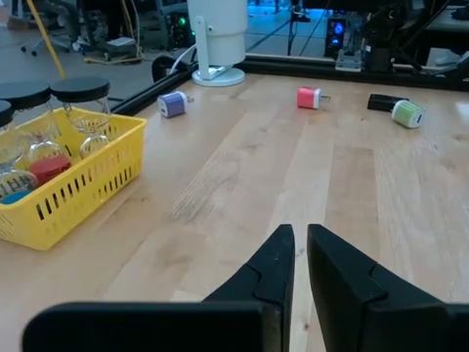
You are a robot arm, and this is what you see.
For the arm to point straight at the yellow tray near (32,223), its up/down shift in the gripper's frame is 51 mm down.
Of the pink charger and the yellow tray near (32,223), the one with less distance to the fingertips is the yellow tray.
